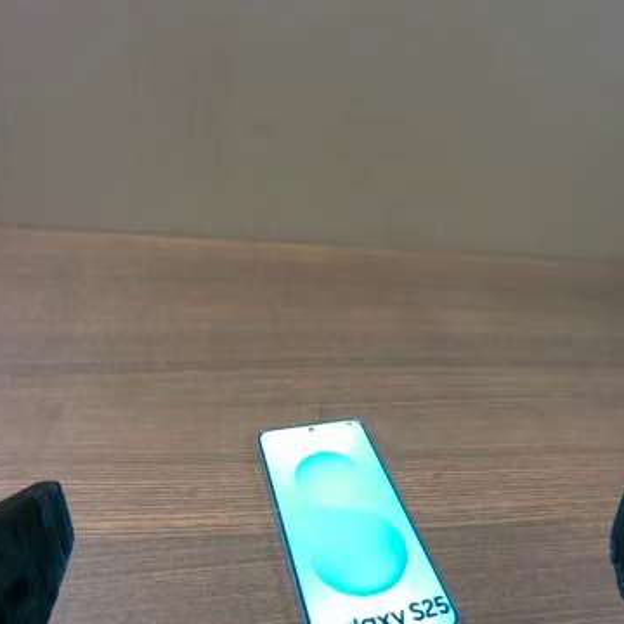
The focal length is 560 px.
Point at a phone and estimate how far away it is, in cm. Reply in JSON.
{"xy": [368, 579], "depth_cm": 27.6}
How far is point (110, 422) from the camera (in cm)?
34.9
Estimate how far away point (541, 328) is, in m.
0.530
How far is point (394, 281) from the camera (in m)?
0.573
